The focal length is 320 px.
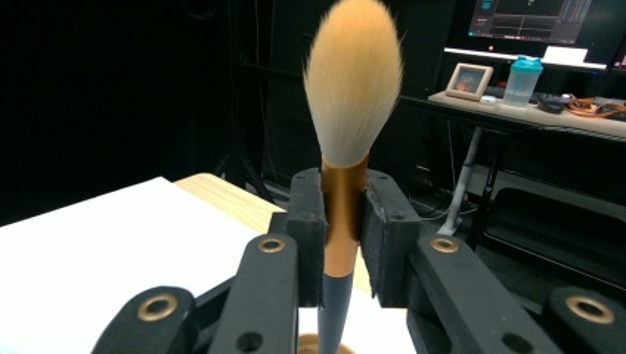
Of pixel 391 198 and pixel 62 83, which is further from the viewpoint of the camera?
pixel 62 83

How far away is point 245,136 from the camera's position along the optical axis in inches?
63.02

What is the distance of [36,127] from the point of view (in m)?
1.00

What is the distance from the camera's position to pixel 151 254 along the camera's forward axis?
431 mm

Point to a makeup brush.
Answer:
(352, 96)

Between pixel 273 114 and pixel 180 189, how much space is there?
111.1cm

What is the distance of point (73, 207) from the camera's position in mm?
513

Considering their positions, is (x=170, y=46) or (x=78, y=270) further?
(x=170, y=46)

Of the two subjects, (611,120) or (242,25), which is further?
(242,25)

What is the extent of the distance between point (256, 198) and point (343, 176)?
1.775 ft

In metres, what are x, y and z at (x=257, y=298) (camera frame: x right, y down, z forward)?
(-0.009, 0.021, 0.055)

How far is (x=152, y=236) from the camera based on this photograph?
0.46m

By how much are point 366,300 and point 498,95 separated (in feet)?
3.60

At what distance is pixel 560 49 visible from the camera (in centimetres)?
115.9

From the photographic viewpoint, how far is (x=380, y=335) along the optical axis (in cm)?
34.1

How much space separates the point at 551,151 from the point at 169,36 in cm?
134.0

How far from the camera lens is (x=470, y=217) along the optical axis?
1.75 metres

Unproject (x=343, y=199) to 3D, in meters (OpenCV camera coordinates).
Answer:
(0.009, 0.007, 0.095)
